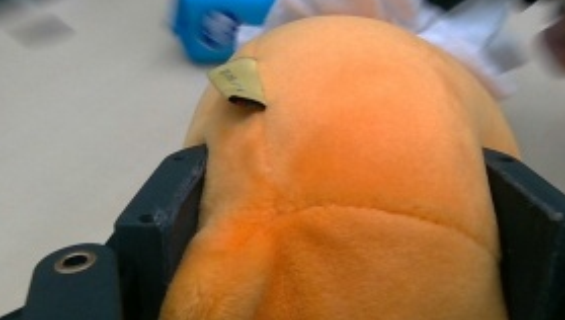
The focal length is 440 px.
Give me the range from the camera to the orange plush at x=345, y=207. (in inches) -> 2.9 in from the camera.
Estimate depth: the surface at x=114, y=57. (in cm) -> Somewhere near 37.8 cm.
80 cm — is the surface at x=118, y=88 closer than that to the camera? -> yes
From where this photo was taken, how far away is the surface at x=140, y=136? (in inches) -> That's 11.4 in.
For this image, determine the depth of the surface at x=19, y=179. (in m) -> Estimated at 0.269 m.
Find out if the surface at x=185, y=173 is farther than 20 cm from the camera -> no
